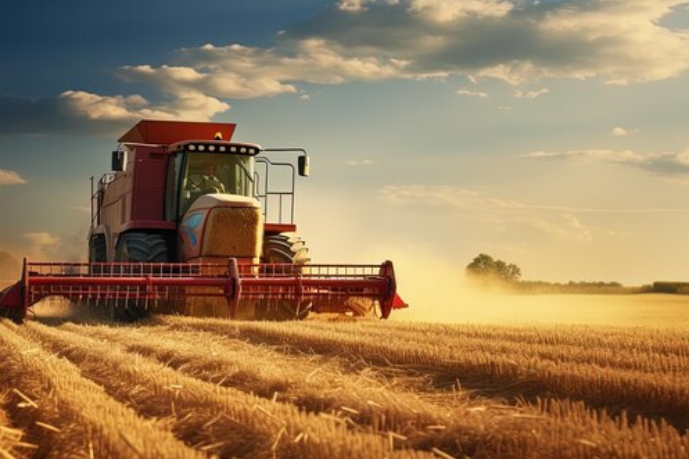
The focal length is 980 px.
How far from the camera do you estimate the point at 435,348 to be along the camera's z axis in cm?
1002

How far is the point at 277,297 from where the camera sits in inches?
631

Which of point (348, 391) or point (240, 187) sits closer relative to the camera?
point (348, 391)

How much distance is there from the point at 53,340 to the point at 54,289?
12.6 feet

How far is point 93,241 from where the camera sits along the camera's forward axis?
21843mm

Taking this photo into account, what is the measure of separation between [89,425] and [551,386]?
3887 mm

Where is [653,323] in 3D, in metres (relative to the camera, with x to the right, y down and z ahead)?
(5.62, 1.71, 17.70)

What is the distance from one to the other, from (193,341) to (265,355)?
5.87ft

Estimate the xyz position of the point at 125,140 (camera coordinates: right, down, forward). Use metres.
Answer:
(-4.47, -1.81, 20.17)

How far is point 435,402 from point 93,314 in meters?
14.2

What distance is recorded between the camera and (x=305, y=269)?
18189 mm

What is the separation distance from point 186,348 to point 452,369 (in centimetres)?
315

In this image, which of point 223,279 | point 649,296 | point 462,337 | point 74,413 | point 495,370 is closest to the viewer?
point 74,413

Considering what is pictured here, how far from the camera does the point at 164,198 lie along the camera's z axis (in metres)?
18.2

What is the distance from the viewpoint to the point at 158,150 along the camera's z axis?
59.9ft

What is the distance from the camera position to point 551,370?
818cm

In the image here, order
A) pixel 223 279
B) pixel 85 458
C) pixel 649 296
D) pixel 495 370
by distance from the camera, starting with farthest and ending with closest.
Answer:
pixel 649 296, pixel 223 279, pixel 495 370, pixel 85 458

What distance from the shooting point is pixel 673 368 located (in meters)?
8.97

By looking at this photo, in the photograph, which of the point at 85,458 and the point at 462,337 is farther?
the point at 462,337

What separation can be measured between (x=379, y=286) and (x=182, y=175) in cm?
411

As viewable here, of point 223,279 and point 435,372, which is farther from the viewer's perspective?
point 223,279

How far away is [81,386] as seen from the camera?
7.60 meters

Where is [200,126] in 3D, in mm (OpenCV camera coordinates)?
(-2784, -1980, 19051)
